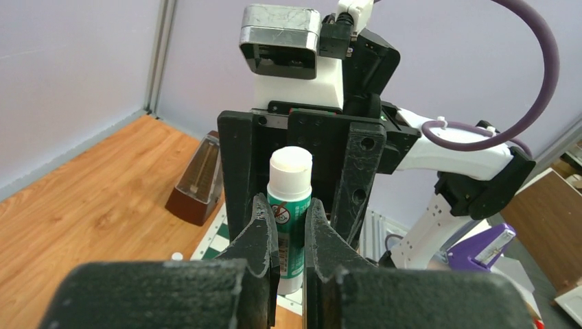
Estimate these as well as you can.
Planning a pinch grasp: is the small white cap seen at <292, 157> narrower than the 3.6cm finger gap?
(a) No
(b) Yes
(b)
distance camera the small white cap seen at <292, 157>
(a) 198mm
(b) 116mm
(b)
